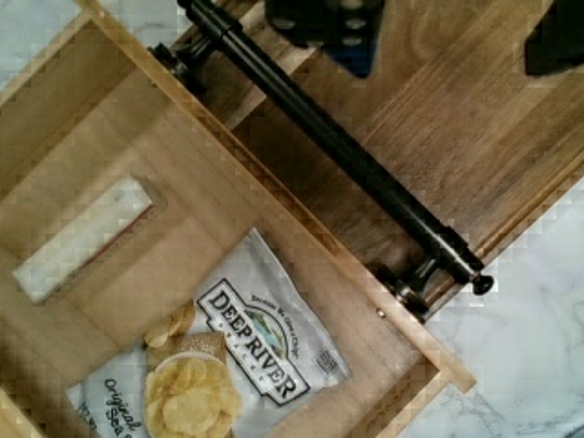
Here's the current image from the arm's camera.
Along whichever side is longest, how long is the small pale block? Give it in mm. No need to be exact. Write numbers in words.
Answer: one hundred fifteen millimetres
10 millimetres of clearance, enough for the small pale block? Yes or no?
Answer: no
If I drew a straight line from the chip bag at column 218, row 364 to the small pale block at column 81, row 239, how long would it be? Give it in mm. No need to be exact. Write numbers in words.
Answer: one hundred thirty-eight millimetres
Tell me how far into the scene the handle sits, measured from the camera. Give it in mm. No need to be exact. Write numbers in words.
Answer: three hundred eighty-eight millimetres
